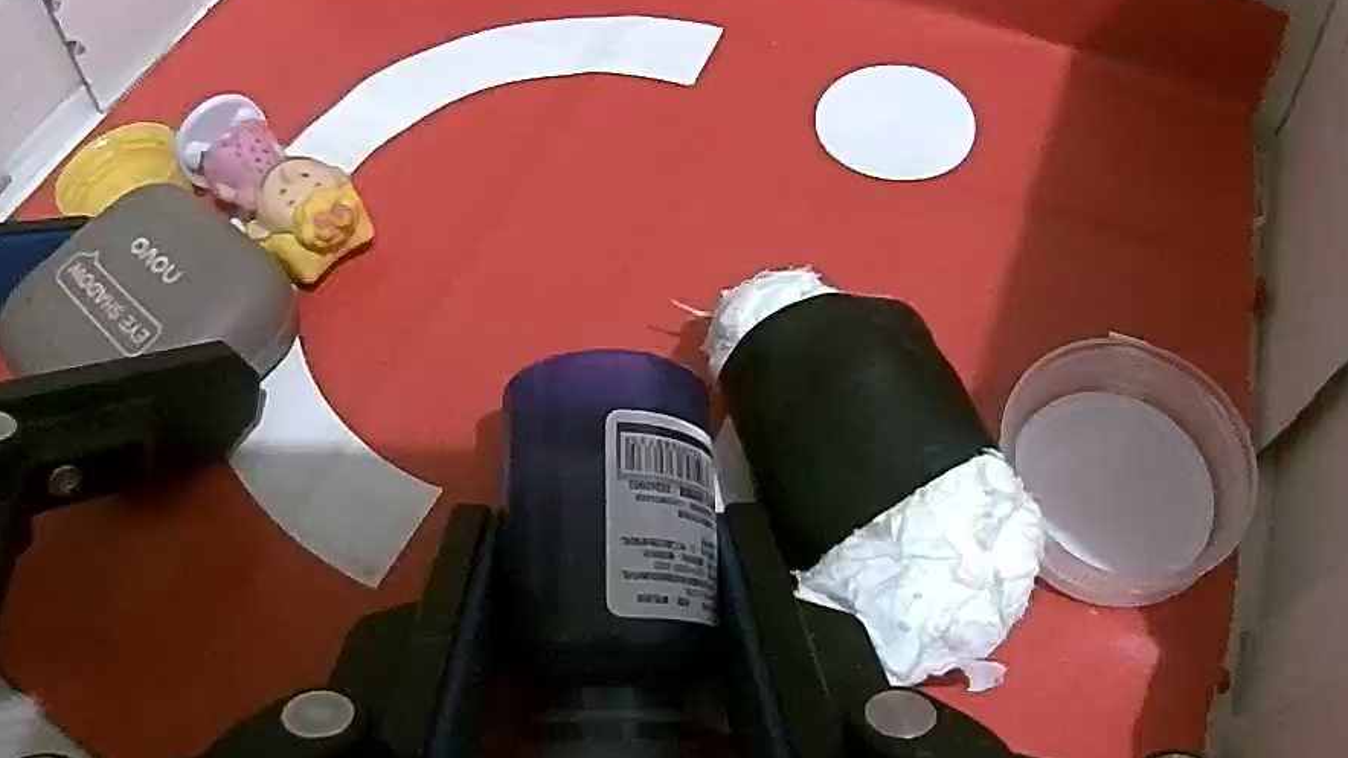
To check whether a tray fits between them, you run a ruler from the black roll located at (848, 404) toward the toy figurine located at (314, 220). Which way in the picture does it point, left or right?
Left
If each half of the frame held a separate inventory, which half's inventory, left or right, would be missing the toy figurine?
Right
